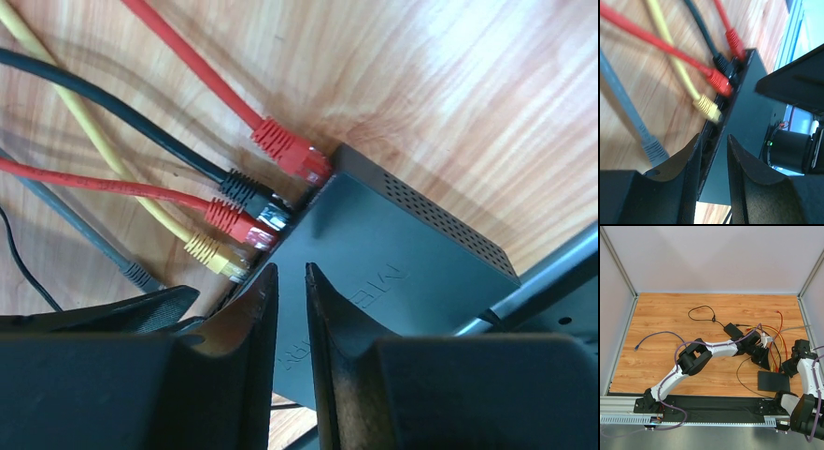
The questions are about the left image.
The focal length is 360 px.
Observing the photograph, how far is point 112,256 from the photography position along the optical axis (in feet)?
0.679

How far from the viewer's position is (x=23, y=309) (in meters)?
0.257

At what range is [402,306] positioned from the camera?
0.174 meters

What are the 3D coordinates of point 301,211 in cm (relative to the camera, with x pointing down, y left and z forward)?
(-0.5, -0.3, 15.5)

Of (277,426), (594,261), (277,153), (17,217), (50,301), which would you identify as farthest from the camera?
(277,426)

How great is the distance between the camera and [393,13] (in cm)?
12.4

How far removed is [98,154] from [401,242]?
0.478 ft

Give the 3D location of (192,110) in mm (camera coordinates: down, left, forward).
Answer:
(-48, 43, 154)

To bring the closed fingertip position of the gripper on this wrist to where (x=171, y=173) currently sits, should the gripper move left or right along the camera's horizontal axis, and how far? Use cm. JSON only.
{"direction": "left", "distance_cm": 5.8}

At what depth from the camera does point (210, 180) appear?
0.570 feet

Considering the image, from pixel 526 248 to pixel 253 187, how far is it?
0.136 m

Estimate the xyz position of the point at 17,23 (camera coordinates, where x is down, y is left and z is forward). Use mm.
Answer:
(-77, 107, 138)

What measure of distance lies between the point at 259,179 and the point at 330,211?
0.139ft

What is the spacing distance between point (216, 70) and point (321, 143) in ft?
0.170

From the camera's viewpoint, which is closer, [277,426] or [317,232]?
[317,232]

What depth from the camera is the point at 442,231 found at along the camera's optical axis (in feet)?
0.487

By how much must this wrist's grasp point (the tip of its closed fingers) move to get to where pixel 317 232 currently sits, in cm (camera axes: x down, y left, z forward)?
(-1.7, -1.0, 0.4)

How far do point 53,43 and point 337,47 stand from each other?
114 millimetres

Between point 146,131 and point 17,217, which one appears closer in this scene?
point 146,131

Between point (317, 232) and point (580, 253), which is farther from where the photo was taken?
point (580, 253)

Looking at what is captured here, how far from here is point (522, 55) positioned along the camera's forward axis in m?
0.127

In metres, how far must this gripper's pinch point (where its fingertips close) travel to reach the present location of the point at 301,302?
0.037

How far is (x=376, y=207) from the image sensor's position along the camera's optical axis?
14.2 cm

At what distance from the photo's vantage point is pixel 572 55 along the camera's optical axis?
0.126m

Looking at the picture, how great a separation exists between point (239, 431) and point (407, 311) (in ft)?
0.421

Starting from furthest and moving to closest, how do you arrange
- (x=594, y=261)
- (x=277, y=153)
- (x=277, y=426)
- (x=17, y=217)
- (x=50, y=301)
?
(x=277, y=426) → (x=50, y=301) → (x=17, y=217) → (x=594, y=261) → (x=277, y=153)

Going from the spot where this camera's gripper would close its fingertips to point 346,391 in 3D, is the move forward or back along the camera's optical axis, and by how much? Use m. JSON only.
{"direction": "back", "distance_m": 0.098}
